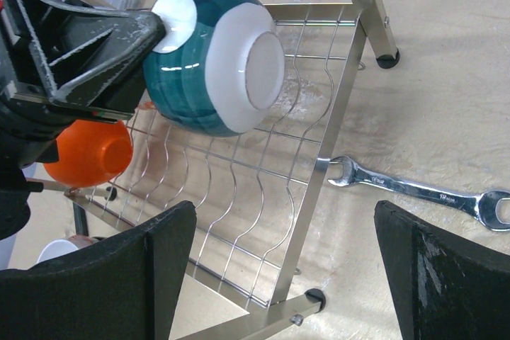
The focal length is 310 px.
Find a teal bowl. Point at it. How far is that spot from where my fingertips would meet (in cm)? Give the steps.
Where the fingertips would meet: at (285, 206), depth ≈ 15.0 cm
Teal bowl: at (214, 65), depth ≈ 18.9 cm
Ahead = object depth - fingertip depth = 18.9 - 15.0 = 3.9 cm
Right of the fingertips ≈ -4.4 cm
Down from the fingertips ≈ -8.3 cm
Total distance = √(ahead² + right² + down²) = √(3.9² + (-4.4)² + (-8.3)²) = 10.2 cm
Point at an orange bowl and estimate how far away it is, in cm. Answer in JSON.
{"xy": [93, 143], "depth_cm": 34.4}
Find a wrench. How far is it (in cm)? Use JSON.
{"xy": [479, 205], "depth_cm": 25.8}
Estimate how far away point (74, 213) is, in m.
0.521
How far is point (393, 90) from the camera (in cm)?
31.2
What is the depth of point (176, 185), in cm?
43.3
